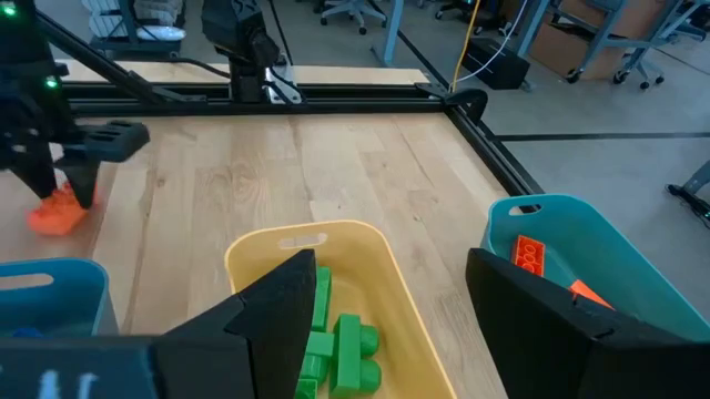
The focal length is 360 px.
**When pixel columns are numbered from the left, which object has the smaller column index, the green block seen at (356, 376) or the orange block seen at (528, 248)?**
the green block

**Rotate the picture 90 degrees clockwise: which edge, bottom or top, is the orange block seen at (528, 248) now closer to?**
bottom

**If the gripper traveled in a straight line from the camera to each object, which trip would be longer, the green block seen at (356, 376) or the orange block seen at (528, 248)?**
the orange block

